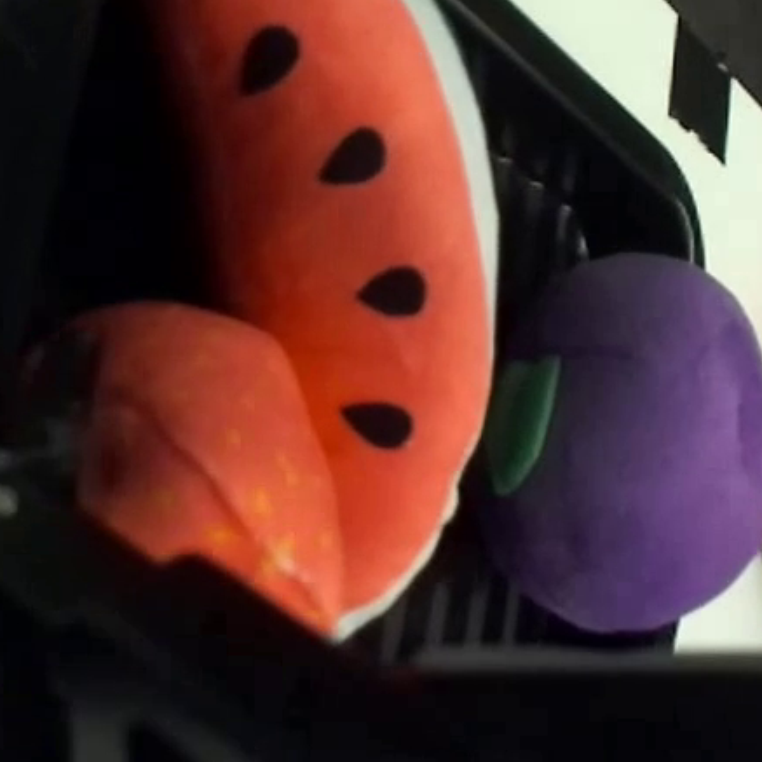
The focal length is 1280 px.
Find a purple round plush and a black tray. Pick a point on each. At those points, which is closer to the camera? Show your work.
Purple round plush: pixel (628, 525), depth ≈ 26.3 cm
Black tray: pixel (79, 225), depth ≈ 20.2 cm
Comparison: 20.2 < 26.3
Closer: black tray
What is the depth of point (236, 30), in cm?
18.6
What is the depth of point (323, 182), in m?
0.188
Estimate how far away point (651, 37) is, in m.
0.386
